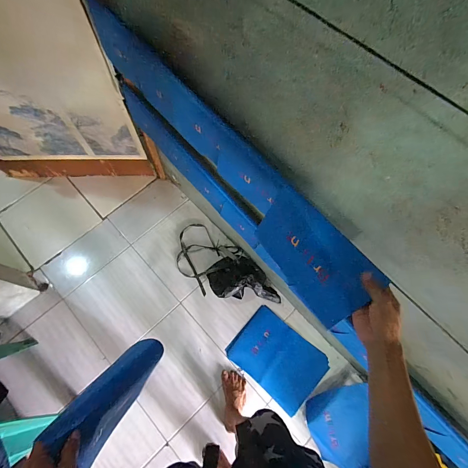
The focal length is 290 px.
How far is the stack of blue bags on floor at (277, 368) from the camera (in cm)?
133.9
